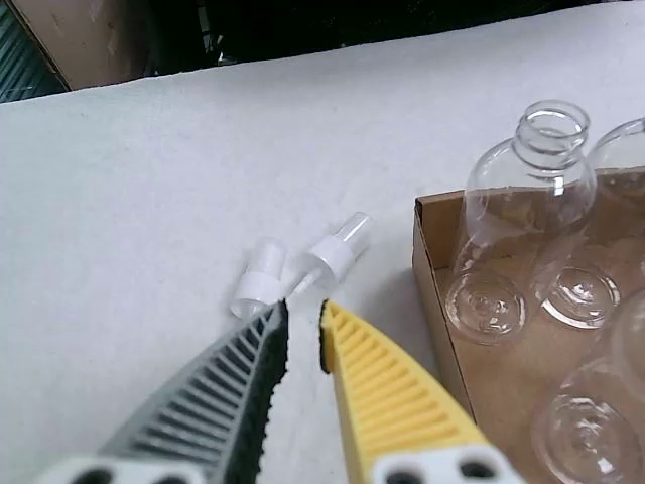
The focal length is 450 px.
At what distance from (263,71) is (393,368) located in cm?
35.3

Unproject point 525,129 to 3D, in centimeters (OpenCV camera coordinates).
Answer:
(6.8, -3.8, 15.5)

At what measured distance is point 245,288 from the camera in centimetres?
23.7

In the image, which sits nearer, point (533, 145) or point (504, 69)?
point (533, 145)

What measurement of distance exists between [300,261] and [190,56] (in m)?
1.52

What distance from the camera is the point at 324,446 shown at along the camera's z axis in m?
0.20

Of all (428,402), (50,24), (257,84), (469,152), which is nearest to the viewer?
(428,402)

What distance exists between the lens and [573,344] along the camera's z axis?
0.21 m

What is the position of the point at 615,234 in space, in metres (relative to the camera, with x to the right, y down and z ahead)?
(0.148, -0.004, 0.231)

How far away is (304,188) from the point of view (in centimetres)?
30.2

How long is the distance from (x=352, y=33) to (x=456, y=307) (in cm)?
37.5

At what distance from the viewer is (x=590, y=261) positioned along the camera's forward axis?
0.24 metres

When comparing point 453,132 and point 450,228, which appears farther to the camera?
point 453,132

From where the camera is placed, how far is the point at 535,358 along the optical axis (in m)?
0.21

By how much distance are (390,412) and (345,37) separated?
1.593 ft

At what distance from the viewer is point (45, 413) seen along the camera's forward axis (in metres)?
0.22

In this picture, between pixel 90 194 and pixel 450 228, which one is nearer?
pixel 450 228

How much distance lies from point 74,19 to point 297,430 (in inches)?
42.57

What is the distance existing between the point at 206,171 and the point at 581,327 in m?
0.25

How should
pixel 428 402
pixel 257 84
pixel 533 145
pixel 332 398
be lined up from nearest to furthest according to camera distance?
pixel 428 402
pixel 533 145
pixel 332 398
pixel 257 84

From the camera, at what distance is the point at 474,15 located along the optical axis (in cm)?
47.0

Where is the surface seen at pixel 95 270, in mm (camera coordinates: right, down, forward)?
(-137, 17, 274)

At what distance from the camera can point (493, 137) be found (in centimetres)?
31.9
